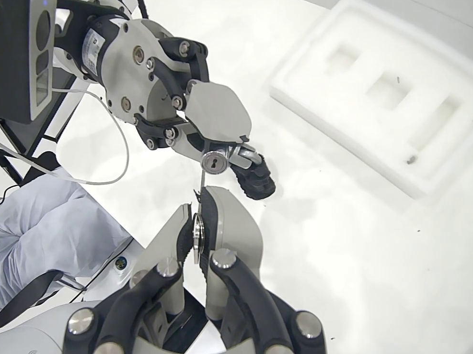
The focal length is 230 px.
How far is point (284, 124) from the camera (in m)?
0.430
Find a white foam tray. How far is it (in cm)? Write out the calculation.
Location: (385, 89)
Opposite edges: (348, 149), (430, 35)
Apparent size = sqrt((430 - 348)^2 + (149 - 35)^2) = 140 px
Physical size ≈ 21.9 cm
Depth = focal length * physical size / apparent size = 230 * 21.9 / 140 = 36.0 cm
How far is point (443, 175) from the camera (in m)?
0.307
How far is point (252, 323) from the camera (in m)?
0.067
